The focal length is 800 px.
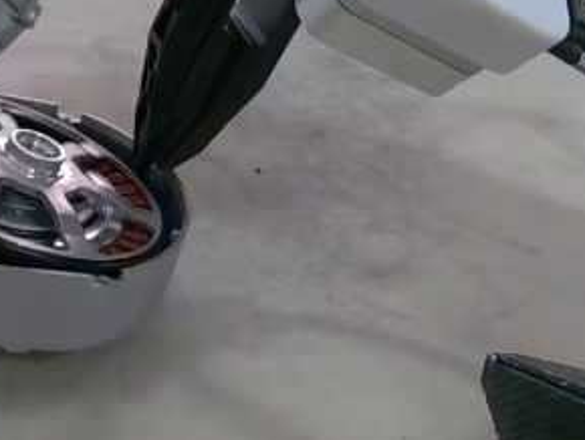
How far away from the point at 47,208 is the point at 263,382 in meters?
0.075

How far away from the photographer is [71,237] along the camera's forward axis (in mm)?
186

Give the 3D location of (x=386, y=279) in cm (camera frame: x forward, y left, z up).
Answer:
(26.3, -3.0, -2.0)

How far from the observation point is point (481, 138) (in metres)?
0.339

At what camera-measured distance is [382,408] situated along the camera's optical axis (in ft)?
0.723

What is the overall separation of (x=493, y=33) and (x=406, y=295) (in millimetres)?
119

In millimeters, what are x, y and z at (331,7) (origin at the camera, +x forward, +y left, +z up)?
(152, -7, 38)

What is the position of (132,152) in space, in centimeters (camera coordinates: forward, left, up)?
(23.3, 4.7, 2.0)

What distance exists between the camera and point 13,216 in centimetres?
18.3

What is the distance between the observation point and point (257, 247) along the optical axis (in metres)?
0.259

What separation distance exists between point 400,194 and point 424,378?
0.084 meters

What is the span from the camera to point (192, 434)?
0.199m

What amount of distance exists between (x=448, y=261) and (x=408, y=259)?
0.015m

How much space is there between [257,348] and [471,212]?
111mm

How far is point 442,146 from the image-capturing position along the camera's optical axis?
0.328m

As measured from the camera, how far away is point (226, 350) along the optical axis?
0.223 m

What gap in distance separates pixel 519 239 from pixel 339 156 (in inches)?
2.76

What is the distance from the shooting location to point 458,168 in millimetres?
320
